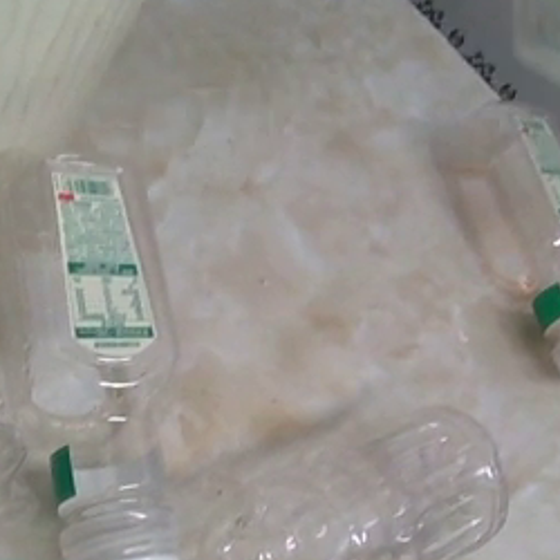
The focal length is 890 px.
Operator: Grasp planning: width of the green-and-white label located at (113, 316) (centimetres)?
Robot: Around 2.7 cm.
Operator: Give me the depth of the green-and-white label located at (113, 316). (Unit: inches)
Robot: Around 12.4 in.
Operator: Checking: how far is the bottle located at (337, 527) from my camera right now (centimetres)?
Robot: Around 34.0 cm.
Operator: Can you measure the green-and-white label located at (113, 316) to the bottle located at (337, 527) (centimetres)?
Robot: Around 11.7 cm.
